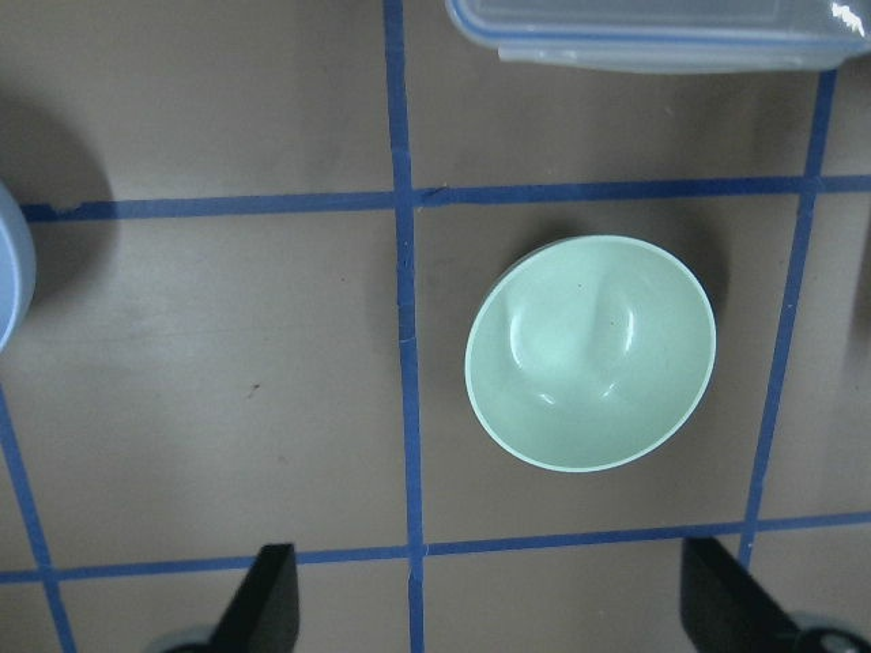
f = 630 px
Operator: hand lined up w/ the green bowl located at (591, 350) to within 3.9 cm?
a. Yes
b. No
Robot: b.
